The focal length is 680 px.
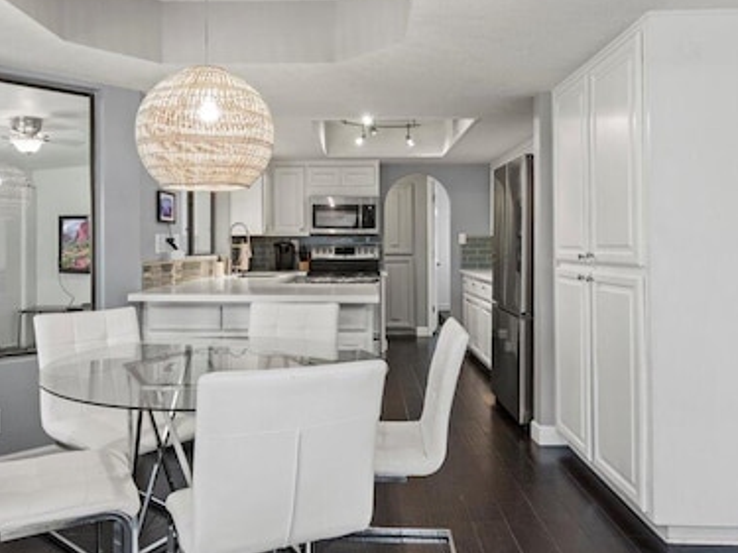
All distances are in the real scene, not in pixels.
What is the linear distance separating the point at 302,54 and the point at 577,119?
4.83 ft

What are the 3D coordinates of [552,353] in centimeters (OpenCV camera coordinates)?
(110, 47, 419)

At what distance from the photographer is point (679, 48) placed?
282 centimetres

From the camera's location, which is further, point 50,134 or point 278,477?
point 50,134

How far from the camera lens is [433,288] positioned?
913 cm

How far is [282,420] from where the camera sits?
1594mm

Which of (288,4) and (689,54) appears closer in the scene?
(689,54)

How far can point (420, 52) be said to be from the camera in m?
3.31

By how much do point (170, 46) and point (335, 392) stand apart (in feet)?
8.43

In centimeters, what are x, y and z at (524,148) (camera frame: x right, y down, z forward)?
(144, -119, 648)

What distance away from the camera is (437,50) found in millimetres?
3281

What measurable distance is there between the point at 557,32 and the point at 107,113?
255 cm

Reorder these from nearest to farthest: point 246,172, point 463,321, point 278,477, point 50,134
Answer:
point 278,477 < point 246,172 < point 50,134 < point 463,321

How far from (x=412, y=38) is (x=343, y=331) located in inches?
63.1

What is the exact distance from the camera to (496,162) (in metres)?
8.03

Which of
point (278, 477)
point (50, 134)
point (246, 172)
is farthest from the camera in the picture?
point (50, 134)

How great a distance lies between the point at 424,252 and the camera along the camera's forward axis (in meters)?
9.29

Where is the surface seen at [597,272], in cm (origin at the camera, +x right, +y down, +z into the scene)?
(110, -2, 339)

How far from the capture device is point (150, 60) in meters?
3.47

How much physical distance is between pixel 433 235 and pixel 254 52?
19.5ft

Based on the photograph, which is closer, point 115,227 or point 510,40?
point 510,40

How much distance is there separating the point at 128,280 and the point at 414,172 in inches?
192

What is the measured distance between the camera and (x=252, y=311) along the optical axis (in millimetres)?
3418
